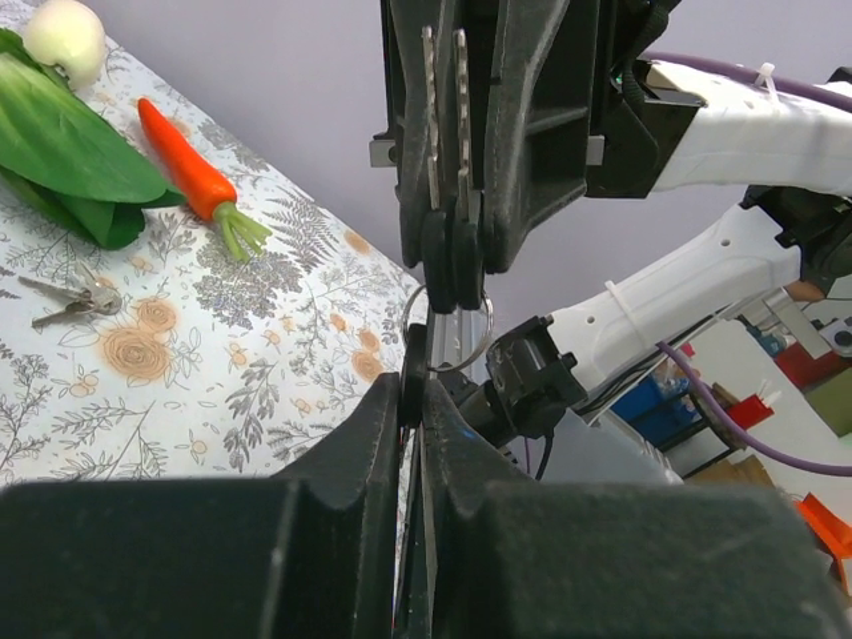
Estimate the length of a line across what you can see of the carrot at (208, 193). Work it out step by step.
True size ≈ 17.4 cm
Endpoints: (139, 116), (261, 251)
Apparent size = sqrt((261 - 139)^2 + (251 - 116)^2) = 182 px
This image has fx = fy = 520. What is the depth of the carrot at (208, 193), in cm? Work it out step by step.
Distance = focal length * true size / apparent size = 520 * 17.4 / 182 = 49.7 cm
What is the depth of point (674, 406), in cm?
235.7
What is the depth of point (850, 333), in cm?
76.8
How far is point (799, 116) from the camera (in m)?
0.299
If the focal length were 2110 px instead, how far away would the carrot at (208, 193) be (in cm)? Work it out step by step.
Distance = focal length * true size / apparent size = 2110 * 17.4 / 182 = 201.7 cm
